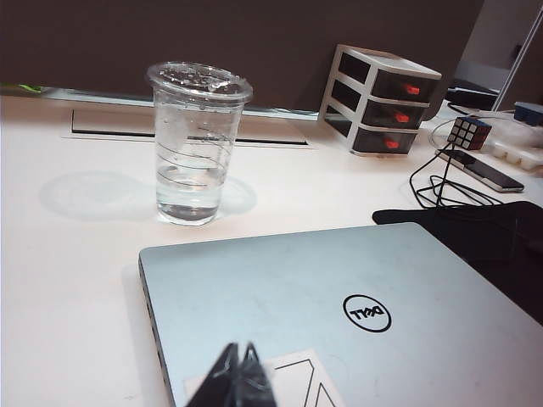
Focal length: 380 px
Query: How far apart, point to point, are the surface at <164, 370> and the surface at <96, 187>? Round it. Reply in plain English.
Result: The Euclidean distance from the surface at <164, 370> to the surface at <96, 187> measures 10 inches.
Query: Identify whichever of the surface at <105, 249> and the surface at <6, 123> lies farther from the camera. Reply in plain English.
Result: Between the surface at <105, 249> and the surface at <6, 123>, the greater distance from the camera belongs to the surface at <6, 123>.
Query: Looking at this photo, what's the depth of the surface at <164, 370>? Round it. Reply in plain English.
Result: The distance between the lens and the surface at <164, 370> is 9 inches.
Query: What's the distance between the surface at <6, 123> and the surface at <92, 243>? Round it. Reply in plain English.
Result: The straight-line distance between the surface at <6, 123> and the surface at <92, 243> is 11 inches.
